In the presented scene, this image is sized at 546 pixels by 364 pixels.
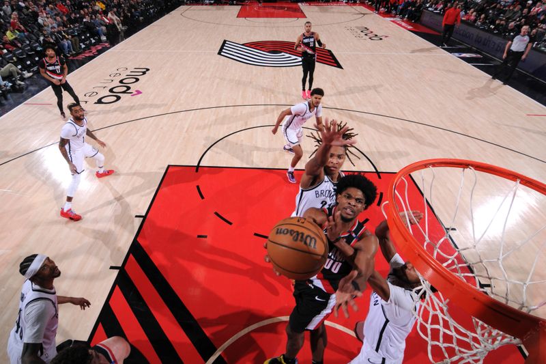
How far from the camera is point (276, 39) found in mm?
13344

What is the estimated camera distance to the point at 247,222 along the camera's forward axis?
14.5 feet

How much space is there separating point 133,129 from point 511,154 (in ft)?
27.1

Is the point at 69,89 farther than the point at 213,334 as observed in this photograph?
Yes

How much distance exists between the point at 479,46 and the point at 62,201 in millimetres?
16069

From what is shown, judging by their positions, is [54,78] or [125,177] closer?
[125,177]

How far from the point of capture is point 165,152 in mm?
5961

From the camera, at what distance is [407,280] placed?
2.21m

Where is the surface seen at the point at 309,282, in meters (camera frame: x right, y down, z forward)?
(0.30, 0.82, 2.41)

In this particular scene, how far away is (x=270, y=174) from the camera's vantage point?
5395 mm

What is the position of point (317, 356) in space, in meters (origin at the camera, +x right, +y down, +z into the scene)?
(0.41, 1.60, 2.71)

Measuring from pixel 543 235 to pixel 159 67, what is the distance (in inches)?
433

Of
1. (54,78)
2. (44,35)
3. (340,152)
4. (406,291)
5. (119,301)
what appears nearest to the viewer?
(406,291)

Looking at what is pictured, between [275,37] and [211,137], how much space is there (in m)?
9.28

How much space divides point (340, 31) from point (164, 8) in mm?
12878

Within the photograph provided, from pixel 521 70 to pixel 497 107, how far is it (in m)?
4.51

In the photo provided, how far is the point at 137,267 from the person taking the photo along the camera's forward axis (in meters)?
3.74

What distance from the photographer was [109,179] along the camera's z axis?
5.26 metres

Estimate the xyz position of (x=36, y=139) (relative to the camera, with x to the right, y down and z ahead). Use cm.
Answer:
(-508, -91, 634)

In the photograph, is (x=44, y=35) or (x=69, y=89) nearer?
(x=69, y=89)

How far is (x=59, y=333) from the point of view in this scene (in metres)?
3.07

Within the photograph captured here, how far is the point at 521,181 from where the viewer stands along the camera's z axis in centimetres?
250

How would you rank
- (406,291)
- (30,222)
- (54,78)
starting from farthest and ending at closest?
(54,78) > (30,222) > (406,291)
